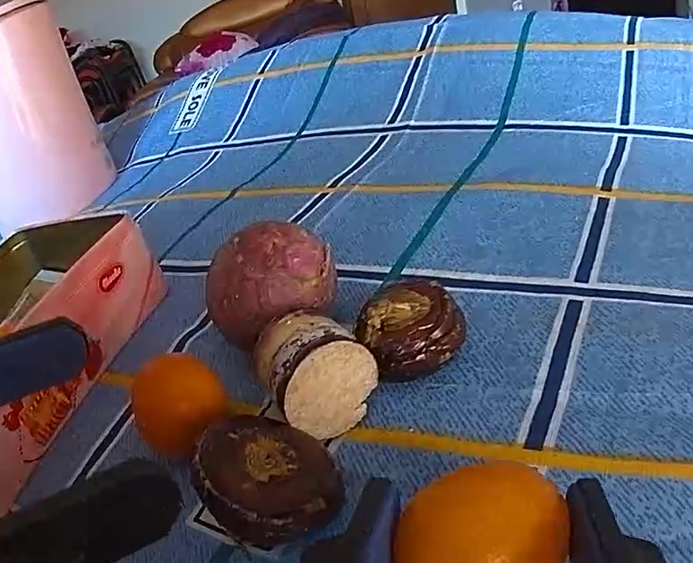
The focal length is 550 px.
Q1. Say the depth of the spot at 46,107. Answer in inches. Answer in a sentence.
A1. The distance between the lens and the spot at 46,107 is 17.0 inches.

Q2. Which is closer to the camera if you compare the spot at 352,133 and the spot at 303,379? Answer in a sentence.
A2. Comparing the spot at 352,133 with the spot at 303,379, the nearer to the camera is the spot at 303,379.

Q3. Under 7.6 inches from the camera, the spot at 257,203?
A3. nope

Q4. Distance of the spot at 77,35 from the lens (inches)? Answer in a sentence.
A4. From the look of it, the spot at 77,35 is 147.8 inches from the camera.

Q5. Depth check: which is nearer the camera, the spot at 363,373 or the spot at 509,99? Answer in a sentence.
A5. In the depth comparison of the spot at 363,373 and the spot at 509,99, the closer one is the spot at 363,373.

